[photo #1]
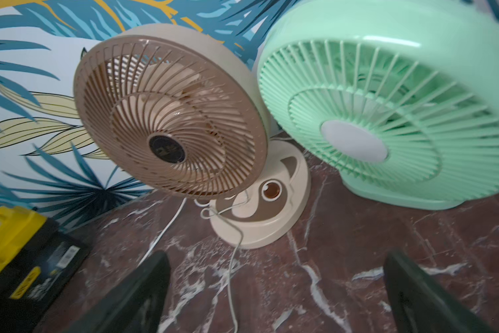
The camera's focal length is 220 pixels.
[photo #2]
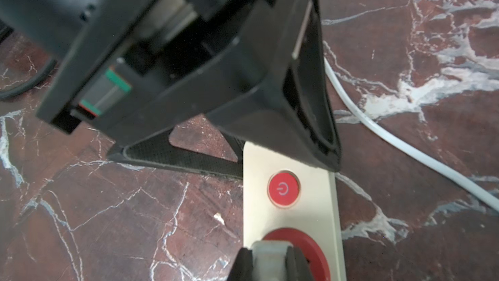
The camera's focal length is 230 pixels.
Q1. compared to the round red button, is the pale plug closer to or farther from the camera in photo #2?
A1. closer

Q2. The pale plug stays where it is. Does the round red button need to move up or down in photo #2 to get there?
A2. down

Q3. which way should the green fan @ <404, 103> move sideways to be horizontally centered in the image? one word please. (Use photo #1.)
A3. left

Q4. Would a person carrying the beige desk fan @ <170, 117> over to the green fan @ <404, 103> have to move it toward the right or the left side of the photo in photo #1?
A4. right

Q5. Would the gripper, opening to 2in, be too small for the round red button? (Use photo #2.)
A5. Nope

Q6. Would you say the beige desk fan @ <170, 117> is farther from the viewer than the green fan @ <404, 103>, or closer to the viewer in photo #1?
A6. farther

